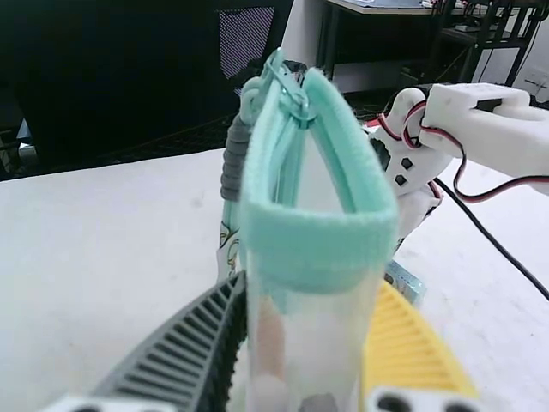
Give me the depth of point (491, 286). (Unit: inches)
13.0 in
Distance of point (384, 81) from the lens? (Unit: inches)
97.4 in
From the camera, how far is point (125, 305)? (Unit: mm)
308 mm
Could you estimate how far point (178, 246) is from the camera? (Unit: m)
0.362 m
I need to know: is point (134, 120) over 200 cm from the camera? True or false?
false
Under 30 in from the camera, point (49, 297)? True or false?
true
